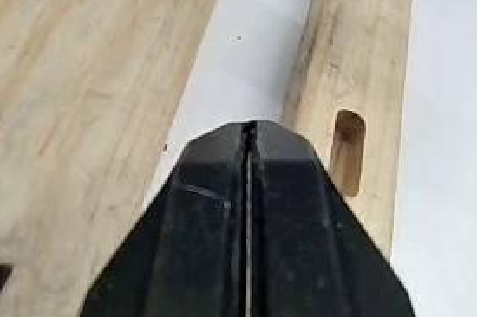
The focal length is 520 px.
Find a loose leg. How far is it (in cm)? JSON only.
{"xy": [354, 47], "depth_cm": 17.7}
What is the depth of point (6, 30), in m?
0.130
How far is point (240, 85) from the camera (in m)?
0.175
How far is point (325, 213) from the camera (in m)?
0.068
